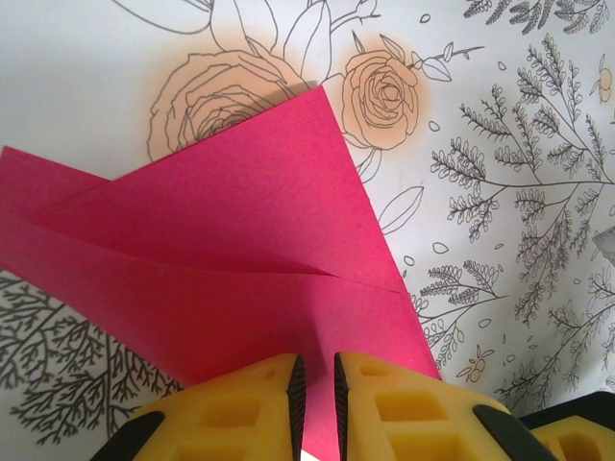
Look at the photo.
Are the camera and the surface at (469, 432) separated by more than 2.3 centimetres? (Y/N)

Y

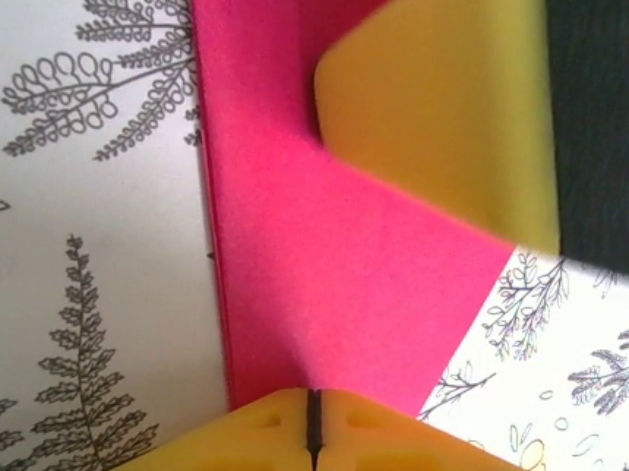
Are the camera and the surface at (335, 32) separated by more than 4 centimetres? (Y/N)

Y

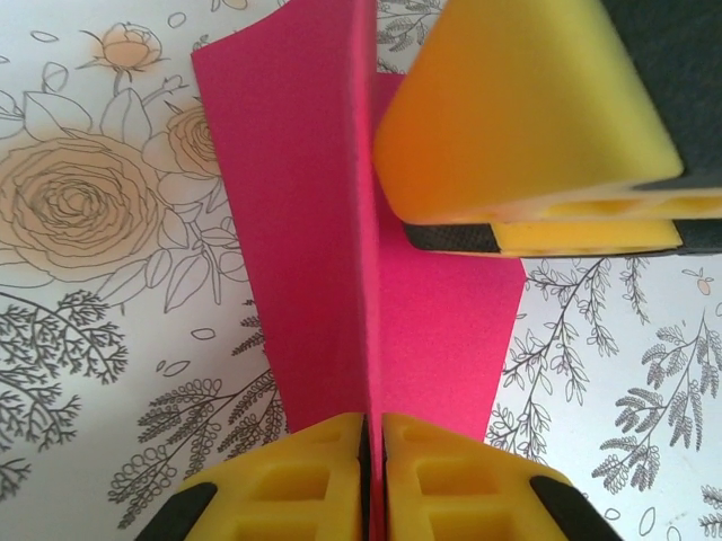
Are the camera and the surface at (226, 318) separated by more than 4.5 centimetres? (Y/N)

Y

